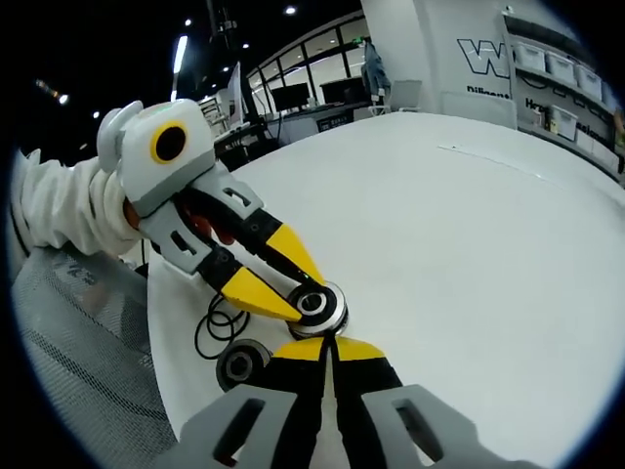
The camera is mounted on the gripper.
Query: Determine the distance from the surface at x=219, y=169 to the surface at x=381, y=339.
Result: 170 mm.
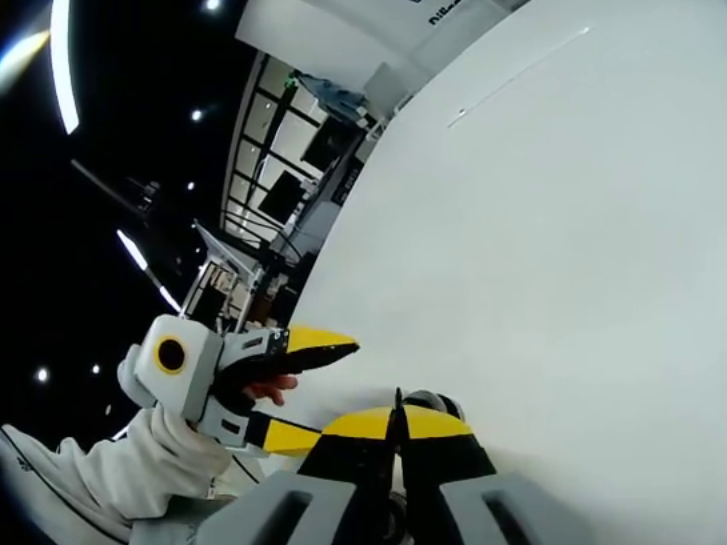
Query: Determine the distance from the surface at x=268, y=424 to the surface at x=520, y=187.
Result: 236 mm.
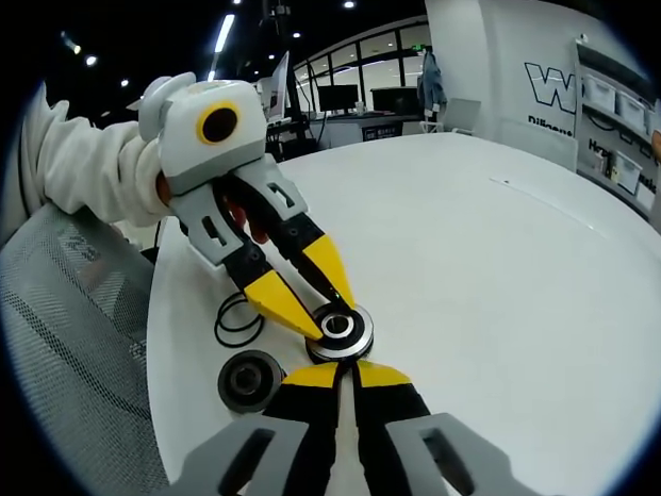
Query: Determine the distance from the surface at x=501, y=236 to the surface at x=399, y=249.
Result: 126 mm.
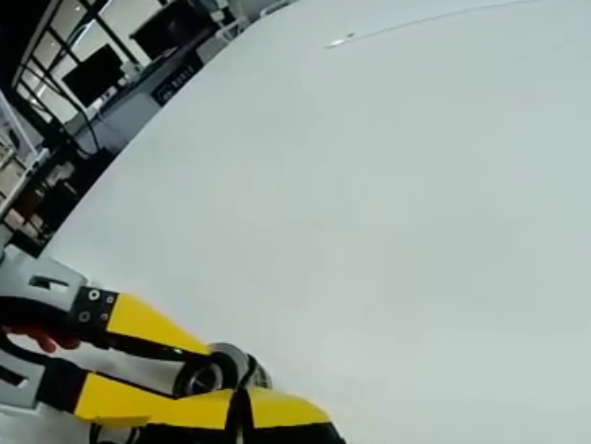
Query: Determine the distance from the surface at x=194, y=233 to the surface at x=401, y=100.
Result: 188 mm.
